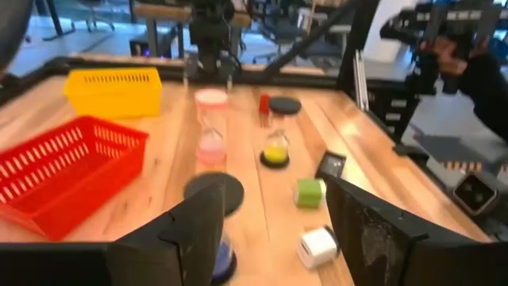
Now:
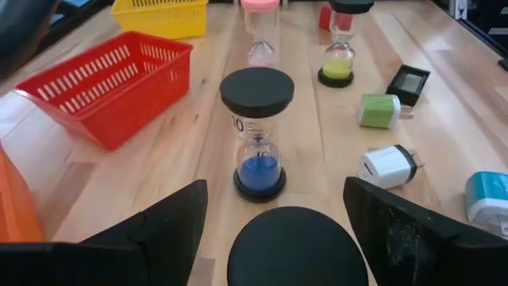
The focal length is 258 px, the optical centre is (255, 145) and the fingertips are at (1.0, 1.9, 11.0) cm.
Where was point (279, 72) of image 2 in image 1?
[232, 178]
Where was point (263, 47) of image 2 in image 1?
[213, 134]
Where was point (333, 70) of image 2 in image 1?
[273, 155]
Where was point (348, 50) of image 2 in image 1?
[283, 139]
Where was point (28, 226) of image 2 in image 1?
out of view
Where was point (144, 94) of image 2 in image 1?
[100, 183]
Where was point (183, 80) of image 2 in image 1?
[138, 164]
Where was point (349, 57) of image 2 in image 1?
[285, 145]
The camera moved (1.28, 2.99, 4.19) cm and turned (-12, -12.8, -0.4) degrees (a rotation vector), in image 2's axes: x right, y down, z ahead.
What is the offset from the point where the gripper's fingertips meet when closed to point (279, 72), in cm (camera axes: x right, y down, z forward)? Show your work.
In image 1: (232, 178)
Lens distortion: small
Corrected for the turn = (232, 178) rotated by (12, 12.8, 0.4) degrees = (290, 124)
Disparity in y = 124 - 72 = 52 px
Pixels from centre = 124 - 145 = -21 px
Depth = (focal length · move down - pixels from centre · move ahead) / disparity = (258 · 2.99 - (-21) · 4.19) / 52 = (771.42 - (-87.99)) / 52 = 859.41 / 52 = 16.5 cm
Right of the camera = (x - centre x) · depth / focal length = (279 - 255) · 16.5 / 258 = 1.5 cm
Down from the camera = (y - centre y) · depth / focal length = (72 - 145) · 16.5 / 258 = -4.7 cm
Offset = (right, down, depth) - fingertips = (1.5, -4.7, 16.5) - (1.0, 1.9, 11.0) = (0.5, -6.6, 5.5) cm
If I closed now, would that point be between the fingertips? no
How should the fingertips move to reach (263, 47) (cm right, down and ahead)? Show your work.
In image 1: (213, 134)
Lens distortion: small
Corrected for the turn = (213, 134) rotated by (12, 12.8, 0.4) degrees = (271, 79)
Disparity in y = 79 - 47 = 32 px
Pixels from centre = 79 - 145 = -66 px
Depth = (focal length · move down - pixels from centre · move ahead) / disparity = (258 · 2.99 - (-66) · 4.19) / 32 = (771.42 - (-276.54)) / 32 = 1047.96 / 32 = 32.7 cm
Right of the camera = (x - centre x) · depth / focal length = (263 - 255) · 32.7 / 258 = 1.0 cm
Down from the camera = (y - centre y) · depth / focal length = (47 - 145) · 32.7 / 258 = -12.4 cm
Offset = (right, down, depth) - fingertips = (1.0, -12.4, 32.7) - (1.0, 1.9, 11.0) = (0.0, -14.3, 21.7) cm
If I closed now, would that point be between the fingertips? no
